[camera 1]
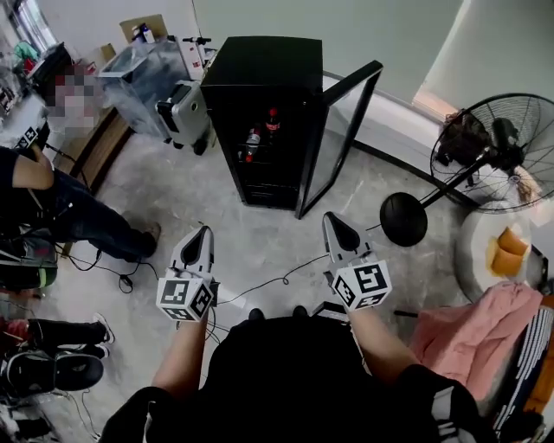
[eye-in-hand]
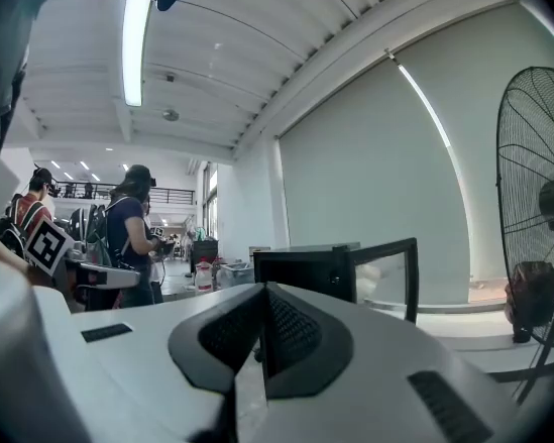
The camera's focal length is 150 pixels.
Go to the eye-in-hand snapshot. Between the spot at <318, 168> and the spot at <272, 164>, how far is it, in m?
about 0.7 meters
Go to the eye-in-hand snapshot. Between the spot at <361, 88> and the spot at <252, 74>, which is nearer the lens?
the spot at <361, 88>
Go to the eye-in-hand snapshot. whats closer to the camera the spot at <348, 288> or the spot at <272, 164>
the spot at <348, 288>
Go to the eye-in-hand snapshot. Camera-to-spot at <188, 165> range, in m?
about 6.6 meters
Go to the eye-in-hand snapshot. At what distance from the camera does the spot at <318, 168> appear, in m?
about 1.6 meters
